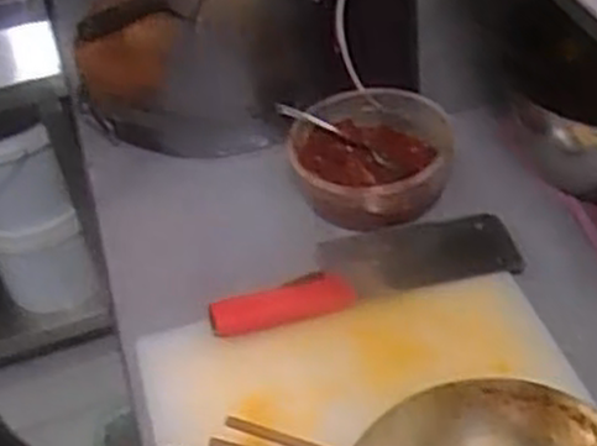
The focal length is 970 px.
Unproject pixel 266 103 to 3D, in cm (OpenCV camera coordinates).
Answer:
(-3.2, -12.1, 98.0)

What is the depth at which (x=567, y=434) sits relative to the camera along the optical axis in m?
0.72

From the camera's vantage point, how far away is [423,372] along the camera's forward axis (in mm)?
821

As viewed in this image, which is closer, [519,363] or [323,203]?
[519,363]

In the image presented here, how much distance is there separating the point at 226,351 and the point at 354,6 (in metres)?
0.41

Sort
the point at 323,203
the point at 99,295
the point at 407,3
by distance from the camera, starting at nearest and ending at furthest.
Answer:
the point at 323,203 < the point at 407,3 < the point at 99,295

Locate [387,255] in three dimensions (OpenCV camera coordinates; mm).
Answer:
(87, 31, 943)

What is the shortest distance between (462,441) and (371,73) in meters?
0.45

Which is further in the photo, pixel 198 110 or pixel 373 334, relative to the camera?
pixel 198 110

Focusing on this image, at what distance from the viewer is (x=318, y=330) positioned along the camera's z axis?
33.38 inches

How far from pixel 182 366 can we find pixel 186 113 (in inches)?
11.35

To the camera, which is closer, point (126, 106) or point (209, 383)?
point (209, 383)

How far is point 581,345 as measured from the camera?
880 mm

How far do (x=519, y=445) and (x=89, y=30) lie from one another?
689mm

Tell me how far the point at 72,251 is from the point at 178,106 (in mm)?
591

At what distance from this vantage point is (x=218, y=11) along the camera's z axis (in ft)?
3.34

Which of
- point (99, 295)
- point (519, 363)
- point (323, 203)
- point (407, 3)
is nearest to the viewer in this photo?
point (519, 363)

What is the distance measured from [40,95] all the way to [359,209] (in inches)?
23.94

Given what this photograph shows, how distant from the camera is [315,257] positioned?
0.95 meters

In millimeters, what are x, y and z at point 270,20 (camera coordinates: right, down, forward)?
(-30, -212, 1008)

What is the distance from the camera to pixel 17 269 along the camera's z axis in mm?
1551

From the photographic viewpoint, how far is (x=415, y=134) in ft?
3.38

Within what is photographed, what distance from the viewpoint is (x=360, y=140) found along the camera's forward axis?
1019 mm
